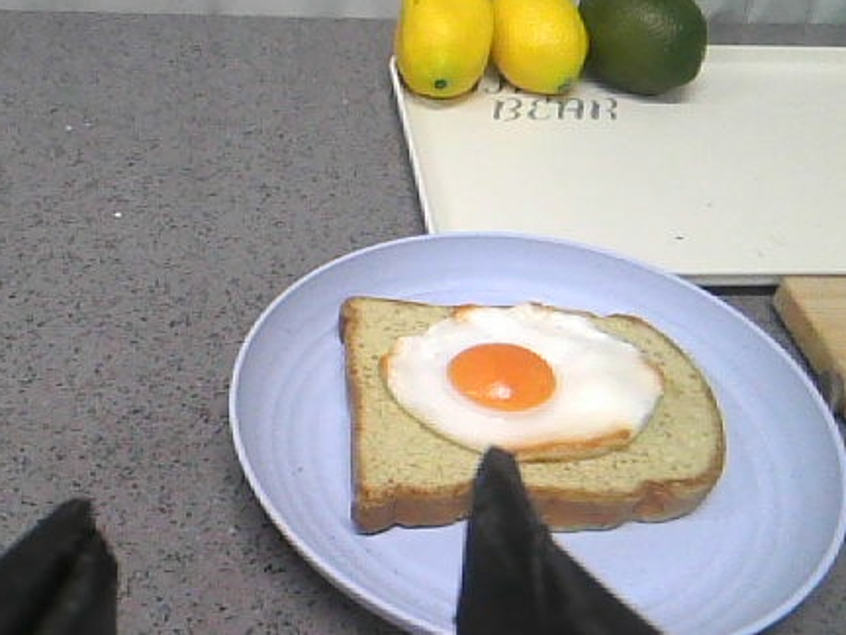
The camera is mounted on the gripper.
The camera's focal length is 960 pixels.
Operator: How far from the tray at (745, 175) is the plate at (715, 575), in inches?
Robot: Approx. 11.9 in
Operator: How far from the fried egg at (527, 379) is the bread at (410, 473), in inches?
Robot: Approx. 2.4 in
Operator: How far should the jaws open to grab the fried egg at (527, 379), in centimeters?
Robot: Approx. 10.5 cm
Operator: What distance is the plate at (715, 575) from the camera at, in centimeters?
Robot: Approx. 33.4 cm
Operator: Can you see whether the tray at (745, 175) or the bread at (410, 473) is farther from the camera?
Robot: The tray
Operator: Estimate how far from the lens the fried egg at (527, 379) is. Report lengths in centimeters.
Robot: Approx. 36.3 cm
